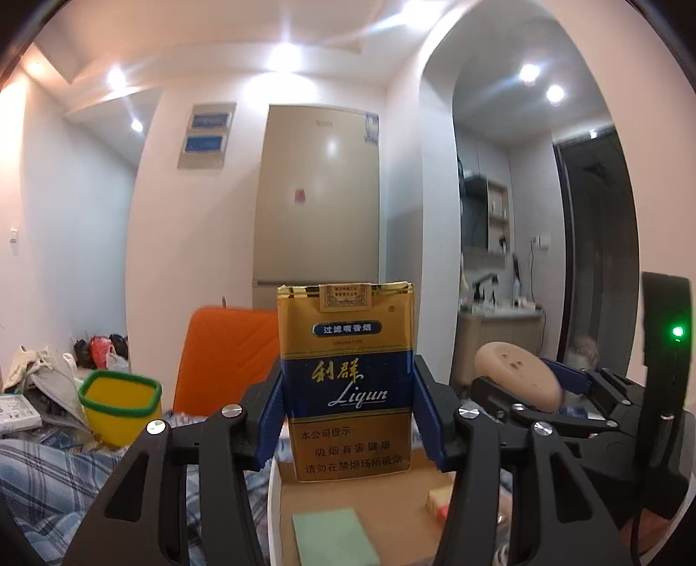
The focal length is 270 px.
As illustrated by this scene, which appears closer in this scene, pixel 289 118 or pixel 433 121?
pixel 289 118

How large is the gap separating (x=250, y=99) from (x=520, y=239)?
7.696 ft

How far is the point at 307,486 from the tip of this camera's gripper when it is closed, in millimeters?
262

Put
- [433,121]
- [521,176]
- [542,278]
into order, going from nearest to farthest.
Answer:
[433,121], [542,278], [521,176]

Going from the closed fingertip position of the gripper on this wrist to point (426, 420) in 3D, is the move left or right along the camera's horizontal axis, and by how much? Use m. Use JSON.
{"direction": "right", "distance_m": 0.028}

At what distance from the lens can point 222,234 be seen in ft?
4.609

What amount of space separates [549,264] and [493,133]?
122.2 cm

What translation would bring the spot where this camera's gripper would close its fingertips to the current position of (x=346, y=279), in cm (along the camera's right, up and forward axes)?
(0.0, 8.1, 95.8)

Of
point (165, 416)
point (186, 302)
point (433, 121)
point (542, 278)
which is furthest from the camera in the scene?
point (542, 278)

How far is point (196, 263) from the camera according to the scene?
54.14 inches

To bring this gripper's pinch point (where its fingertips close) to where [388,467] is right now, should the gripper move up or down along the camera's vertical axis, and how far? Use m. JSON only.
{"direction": "down", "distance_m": 0.045}

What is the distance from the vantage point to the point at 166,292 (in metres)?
1.335

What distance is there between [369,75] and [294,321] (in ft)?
6.830

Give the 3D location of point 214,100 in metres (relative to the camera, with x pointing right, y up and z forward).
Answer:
(-0.898, 1.285, 1.304)

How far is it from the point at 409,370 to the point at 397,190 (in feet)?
5.175

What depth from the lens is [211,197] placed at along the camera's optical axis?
4.497ft

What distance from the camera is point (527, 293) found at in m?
1.814

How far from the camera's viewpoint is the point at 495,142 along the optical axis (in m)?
1.904

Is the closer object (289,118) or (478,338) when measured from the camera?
(289,118)

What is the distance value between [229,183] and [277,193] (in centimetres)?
63.4

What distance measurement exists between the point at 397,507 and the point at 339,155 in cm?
117.0

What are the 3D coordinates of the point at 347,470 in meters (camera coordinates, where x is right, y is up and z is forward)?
(0.000, -0.079, 0.098)

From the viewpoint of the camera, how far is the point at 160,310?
52.31 inches

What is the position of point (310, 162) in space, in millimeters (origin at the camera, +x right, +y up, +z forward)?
(-151, 536, 1020)

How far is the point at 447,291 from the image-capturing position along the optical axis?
1.302 metres

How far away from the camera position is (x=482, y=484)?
4.6 centimetres
